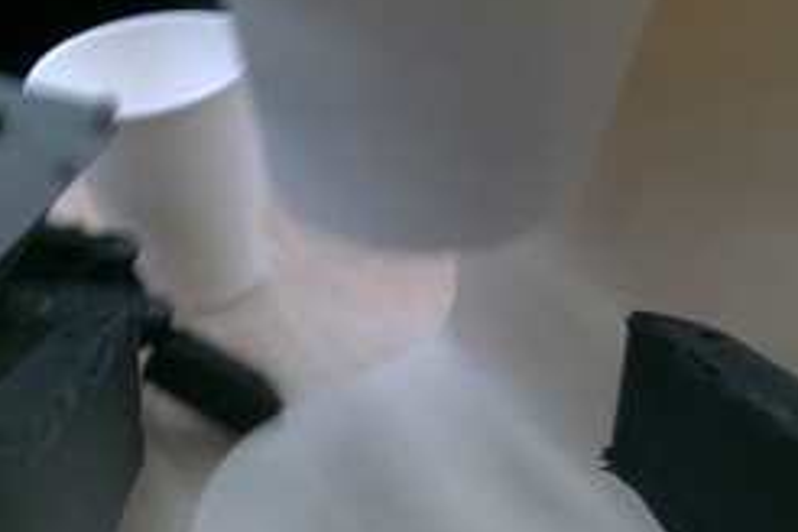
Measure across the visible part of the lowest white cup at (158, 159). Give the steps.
True span ≈ 12.0 cm
Edges: (119, 20), (202, 310)
Span in pixels = sqrt((202 - 119)^2 + (310 - 20)^2) = 302 px
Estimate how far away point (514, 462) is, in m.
0.21
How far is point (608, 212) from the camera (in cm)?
17.9
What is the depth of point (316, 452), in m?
0.22
